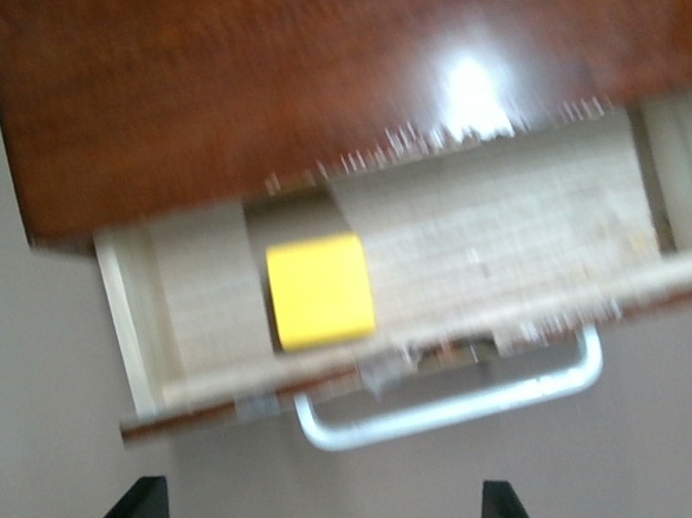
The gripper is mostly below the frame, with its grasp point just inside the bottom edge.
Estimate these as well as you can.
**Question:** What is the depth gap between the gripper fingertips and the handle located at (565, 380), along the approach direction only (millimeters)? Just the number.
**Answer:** 246

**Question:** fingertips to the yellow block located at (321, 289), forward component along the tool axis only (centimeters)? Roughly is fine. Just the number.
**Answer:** 17

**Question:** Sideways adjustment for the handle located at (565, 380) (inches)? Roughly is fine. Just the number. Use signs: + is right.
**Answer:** 7

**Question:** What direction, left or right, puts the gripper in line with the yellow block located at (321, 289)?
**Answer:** left

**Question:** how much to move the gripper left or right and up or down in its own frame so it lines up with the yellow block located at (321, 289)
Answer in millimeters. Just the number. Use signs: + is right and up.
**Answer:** [-15, 46]

